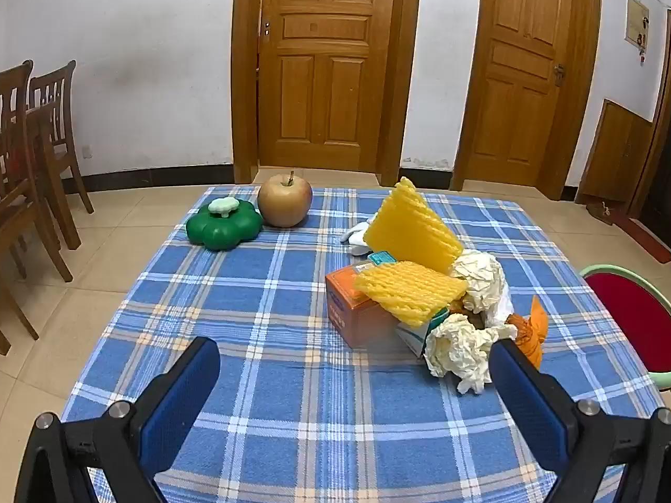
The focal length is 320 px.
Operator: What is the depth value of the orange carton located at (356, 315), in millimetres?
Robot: 231
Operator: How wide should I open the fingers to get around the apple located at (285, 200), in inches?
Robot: 2.7
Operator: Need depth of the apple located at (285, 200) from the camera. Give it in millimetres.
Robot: 371
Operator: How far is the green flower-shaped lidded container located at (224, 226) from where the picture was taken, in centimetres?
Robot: 34.5
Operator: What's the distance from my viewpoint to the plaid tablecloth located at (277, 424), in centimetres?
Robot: 18.7
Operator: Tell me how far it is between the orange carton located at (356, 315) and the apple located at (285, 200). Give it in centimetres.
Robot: 19.3
